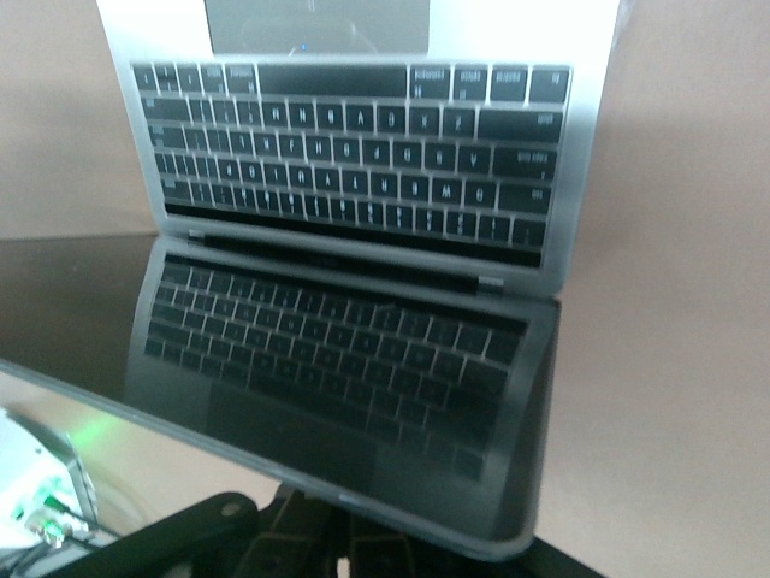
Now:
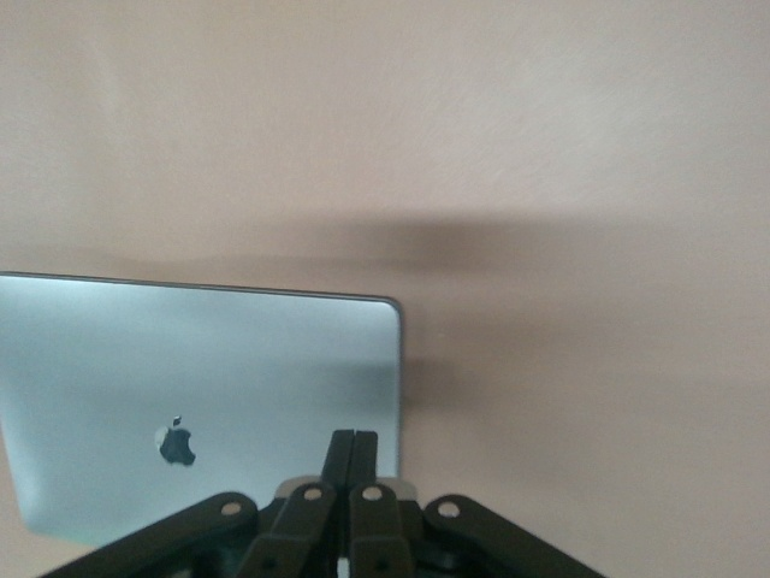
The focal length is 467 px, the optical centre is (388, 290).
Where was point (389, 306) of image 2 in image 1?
out of view
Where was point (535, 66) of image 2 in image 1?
out of view
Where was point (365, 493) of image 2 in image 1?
on the gripper
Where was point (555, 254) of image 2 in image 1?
out of view
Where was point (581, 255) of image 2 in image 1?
out of view
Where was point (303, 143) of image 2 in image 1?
out of view
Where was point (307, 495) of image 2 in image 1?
on the gripper
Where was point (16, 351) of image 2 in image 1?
out of view
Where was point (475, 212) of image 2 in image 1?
out of view
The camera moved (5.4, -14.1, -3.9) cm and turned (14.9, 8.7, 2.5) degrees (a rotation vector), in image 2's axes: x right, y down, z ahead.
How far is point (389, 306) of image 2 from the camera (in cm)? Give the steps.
Same point in image 1: out of view, so can't triangulate
Estimated depth ≈ 25.8 cm
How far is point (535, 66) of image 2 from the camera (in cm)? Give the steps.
Same point in image 1: out of view, so can't triangulate
Estimated depth ≈ 22.4 cm
